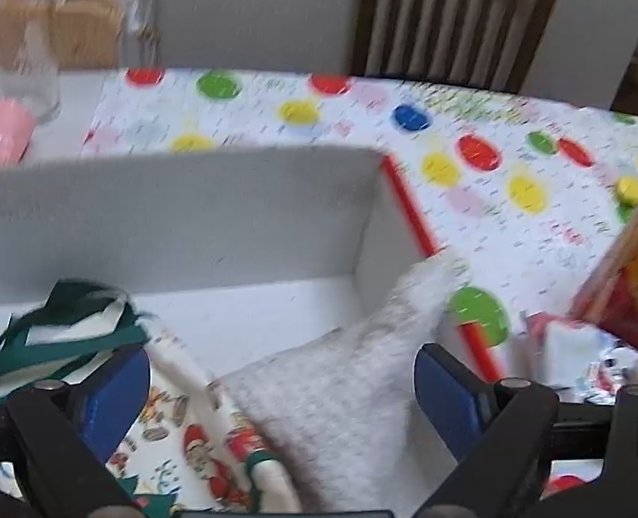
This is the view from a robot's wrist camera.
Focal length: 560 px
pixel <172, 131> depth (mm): 477
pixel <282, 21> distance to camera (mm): 1173
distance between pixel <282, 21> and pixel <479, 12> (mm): 460
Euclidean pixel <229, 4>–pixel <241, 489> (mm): 1113
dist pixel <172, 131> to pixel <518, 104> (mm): 388
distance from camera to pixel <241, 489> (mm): 232
